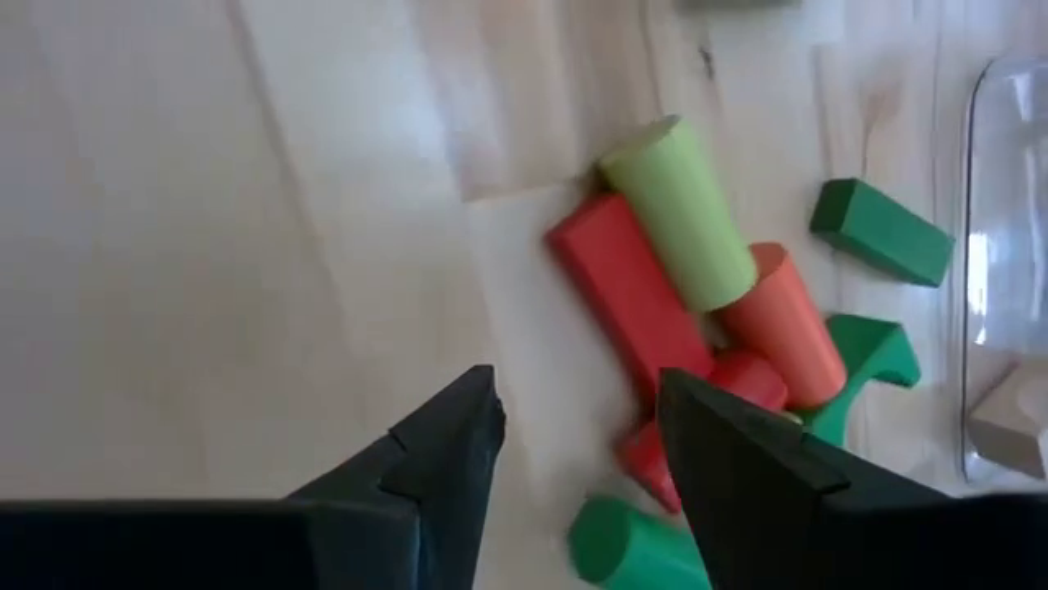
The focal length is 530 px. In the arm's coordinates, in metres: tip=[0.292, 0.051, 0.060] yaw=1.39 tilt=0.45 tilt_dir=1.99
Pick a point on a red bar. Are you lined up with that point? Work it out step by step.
Red bar: at (624, 299)
Going straight down, the gripper lands at: (486, 333)
Offset right in the picture ≈ 0.043 m
Offset up in the picture ≈ 0.011 m
Picture right, in the arm's axes = (cos(yaw), sin(yaw)) = (cos(1.39), sin(1.39)) = (0.180, 0.984)
Picture up, in the arm's axes = (-sin(yaw), cos(yaw)) = (-0.984, 0.180)
Move = offset right × picture right + offset up × picture up = 0.043 × (0.180, 0.984) + 0.011 × (-0.984, 0.180) = (-0.003, 0.044) m
Target = tip + move = (0.292, 0.051) + (-0.003, 0.044) = (0.289, 0.095) m
Length of the move = √((-0.003)² + 0.044²) = 0.044 m
Lined up (within 0.02 m)? 0.044 ≥ 0.02, so no
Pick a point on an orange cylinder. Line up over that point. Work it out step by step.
Orange cylinder: at (780, 322)
Going straight down, the gripper lands at: (486, 333)
Offset right in the picture ≈ 0.100 m
Offset up in the picture ≈ 0.001 m
Picture right, in the arm's axes = (cos(yaw), sin(yaw)) = (cos(1.39), sin(1.39)) = (0.180, 0.984)
Picture up, in the arm's axes = (-sin(yaw), cos(yaw)) = (-0.984, 0.180)
Move = offset right × picture right + offset up × picture up = 0.100 × (0.180, 0.984) + 0.001 × (-0.984, 0.180) = (0.017, 0.099) m
Target = tip + move = (0.292, 0.051) + (0.017, 0.099) = (0.309, 0.150) m
Length of the move = √(0.017² + 0.099²) = 0.100 m
Lined up before moving (within 0.02 m)? 0.100 ≥ 0.02, so no
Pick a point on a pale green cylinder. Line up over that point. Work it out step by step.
Pale green cylinder: at (683, 212)
Going straight down, the gripper lands at: (486, 333)
Offset right in the picture ≈ 0.056 m
Offset up in the picture ≈ 0.039 m
Picture right, in the arm's axes = (cos(yaw), sin(yaw)) = (cos(1.39), sin(1.39)) = (0.180, 0.984)
Picture up, in the arm's axes = (-sin(yaw), cos(yaw)) = (-0.984, 0.180)
Move = offset right × picture right + offset up × picture up = 0.056 × (0.180, 0.984) + 0.039 × (-0.984, 0.180) = (-0.028, 0.062) m
Target = tip + move = (0.292, 0.051) + (-0.028, 0.062) = (0.264, 0.113) m
Length of the move = √((-0.028)² + 0.062²) = 0.068 m
Lined up before moving (within 0.02 m)? 0.068 ≥ 0.02, so no
